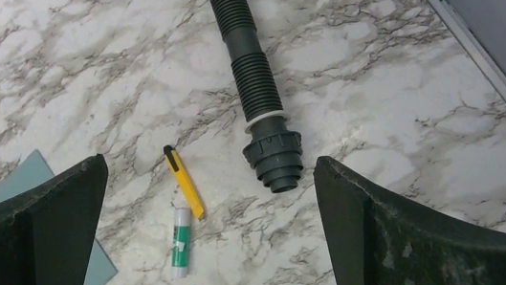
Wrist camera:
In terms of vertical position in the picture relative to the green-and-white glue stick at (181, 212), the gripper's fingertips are further up.
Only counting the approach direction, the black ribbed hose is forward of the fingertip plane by 5.8 inches.
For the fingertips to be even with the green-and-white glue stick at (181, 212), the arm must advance 5.1 inches.
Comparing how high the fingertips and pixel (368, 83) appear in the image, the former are lower.
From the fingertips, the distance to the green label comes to 13.2 inches.
